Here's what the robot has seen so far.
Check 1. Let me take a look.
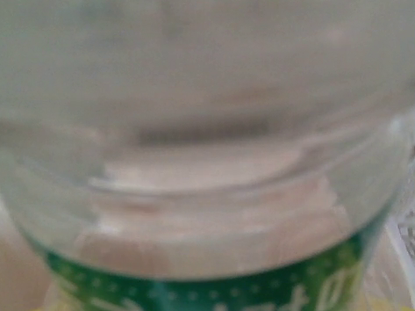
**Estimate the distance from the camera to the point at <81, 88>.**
13.9 centimetres

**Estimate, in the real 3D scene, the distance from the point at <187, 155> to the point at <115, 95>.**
3.7 centimetres

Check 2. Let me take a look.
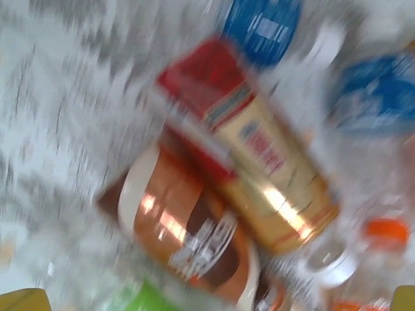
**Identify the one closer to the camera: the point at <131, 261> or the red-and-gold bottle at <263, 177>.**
the red-and-gold bottle at <263, 177>

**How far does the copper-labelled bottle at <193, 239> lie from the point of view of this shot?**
19.2 centimetres

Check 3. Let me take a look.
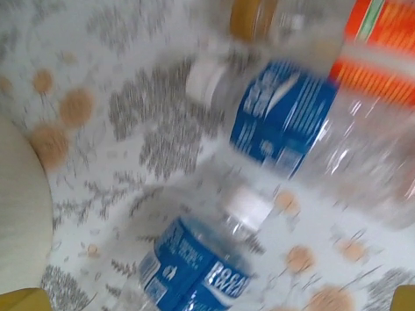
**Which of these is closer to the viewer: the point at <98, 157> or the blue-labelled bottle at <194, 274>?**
the blue-labelled bottle at <194, 274>

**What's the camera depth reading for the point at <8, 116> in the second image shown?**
23.9 centimetres

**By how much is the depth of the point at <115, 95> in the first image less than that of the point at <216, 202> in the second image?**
7.0 centimetres

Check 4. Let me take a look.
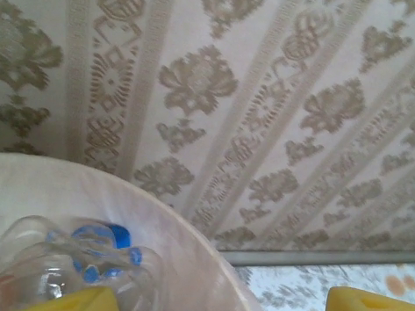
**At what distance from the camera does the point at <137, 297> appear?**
21.4 centimetres

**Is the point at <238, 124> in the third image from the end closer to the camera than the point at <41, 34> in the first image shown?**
no

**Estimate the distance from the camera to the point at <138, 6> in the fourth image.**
23.9 centimetres

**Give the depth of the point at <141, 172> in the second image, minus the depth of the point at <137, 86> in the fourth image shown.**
-10.1 centimetres

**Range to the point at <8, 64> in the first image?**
13.6 centimetres

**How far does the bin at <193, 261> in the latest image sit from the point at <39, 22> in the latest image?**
18.9 centimetres

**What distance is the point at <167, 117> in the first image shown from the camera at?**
13.9 centimetres

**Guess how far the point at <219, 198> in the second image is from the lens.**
21.3 centimetres

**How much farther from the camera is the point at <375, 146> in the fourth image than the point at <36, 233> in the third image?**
14.1 centimetres

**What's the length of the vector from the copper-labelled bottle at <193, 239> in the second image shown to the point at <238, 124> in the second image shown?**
7.2 centimetres

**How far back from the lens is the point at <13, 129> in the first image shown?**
13.9 centimetres

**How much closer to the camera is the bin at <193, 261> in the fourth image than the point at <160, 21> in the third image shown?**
8.2 centimetres

